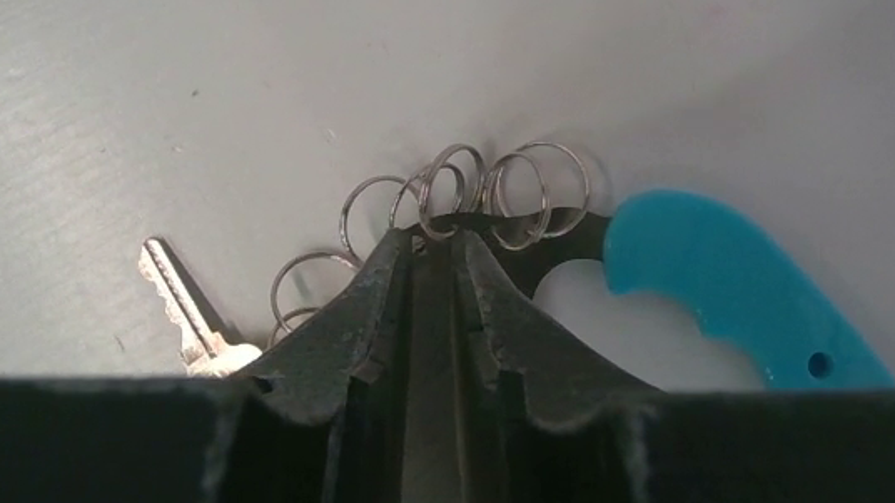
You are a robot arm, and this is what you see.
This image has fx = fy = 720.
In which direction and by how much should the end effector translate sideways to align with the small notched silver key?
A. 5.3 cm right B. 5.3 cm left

B

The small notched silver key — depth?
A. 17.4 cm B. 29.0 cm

A

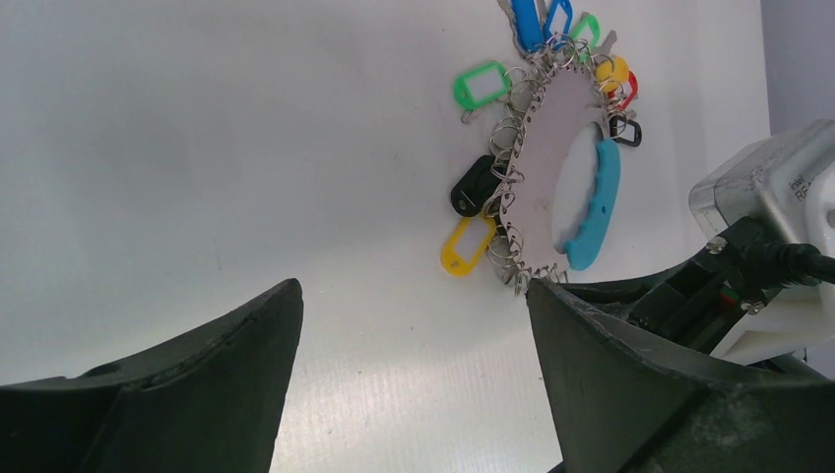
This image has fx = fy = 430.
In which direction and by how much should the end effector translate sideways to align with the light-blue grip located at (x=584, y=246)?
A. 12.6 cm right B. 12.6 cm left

A

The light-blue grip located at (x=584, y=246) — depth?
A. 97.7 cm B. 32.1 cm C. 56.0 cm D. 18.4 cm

B

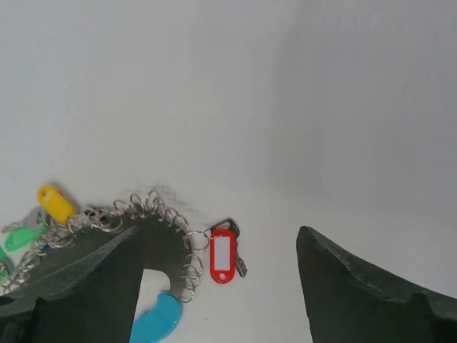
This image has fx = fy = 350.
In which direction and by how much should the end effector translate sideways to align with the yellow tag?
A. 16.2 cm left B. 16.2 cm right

A

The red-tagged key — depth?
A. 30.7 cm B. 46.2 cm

A

